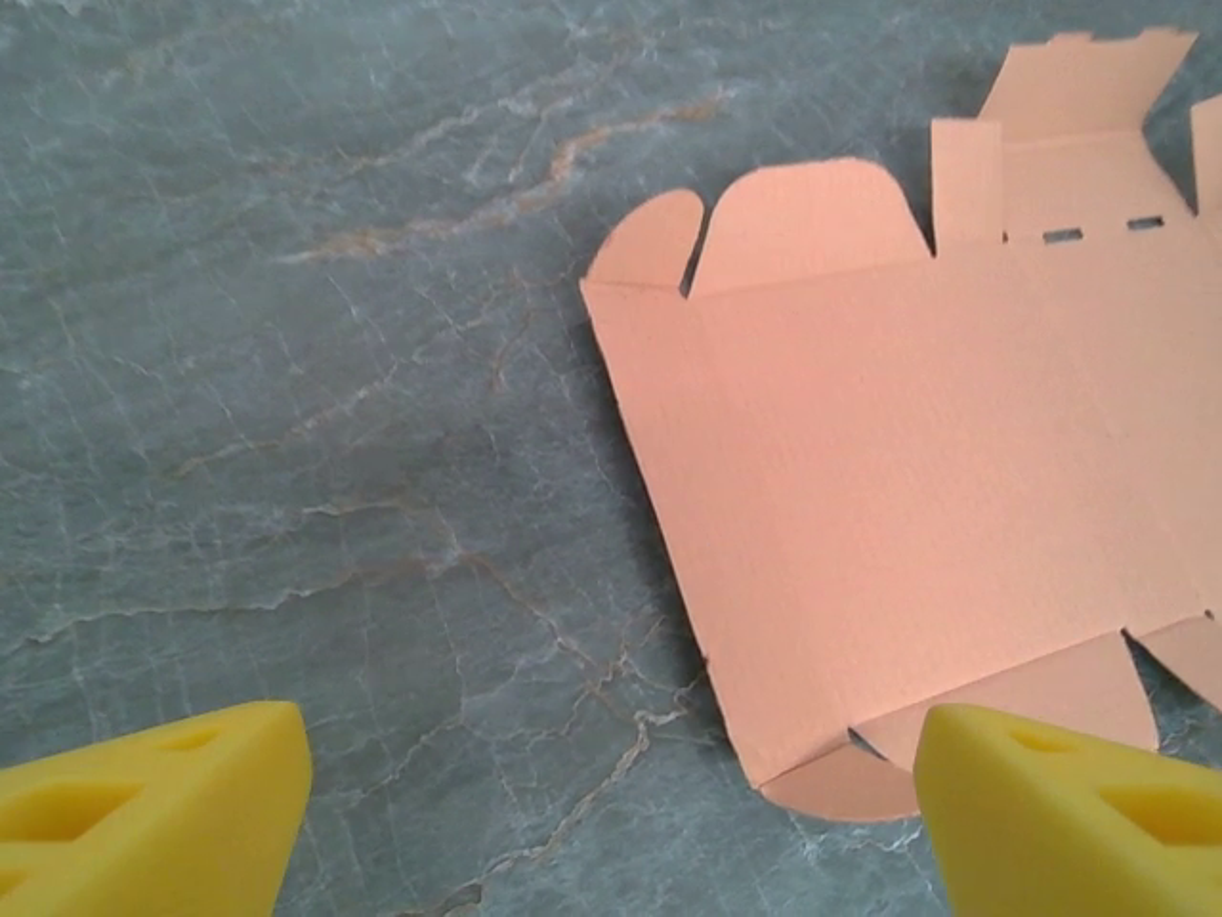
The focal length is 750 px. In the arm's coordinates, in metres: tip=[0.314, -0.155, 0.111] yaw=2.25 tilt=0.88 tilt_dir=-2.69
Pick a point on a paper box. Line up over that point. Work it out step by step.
Paper box: at (936, 480)
Spot straight below the gripper: (511, 758)
Gap right in the image ≈ 0.134 m
Gap up in the image ≈ 0.083 m
Image right, in the arm's axes = (cos(yaw), sin(yaw)) = (cos(2.25), sin(2.25)) = (-0.628, 0.778)
Image up, in the arm's axes = (-sin(yaw), cos(yaw)) = (-0.778, -0.628)
Move = gap right × image right + gap up × image up = 0.134 × (-0.628, 0.778) + 0.083 × (-0.778, -0.628) = (-0.149, 0.052) m
New position = tip + move = (0.314, -0.155) + (-0.149, 0.052) = (0.165, -0.103) m
Length of the move = √((-0.149)² + 0.052²) = 0.158 m
Lined up before moving (within 0.02 m)? 0.158 ≥ 0.02, so no
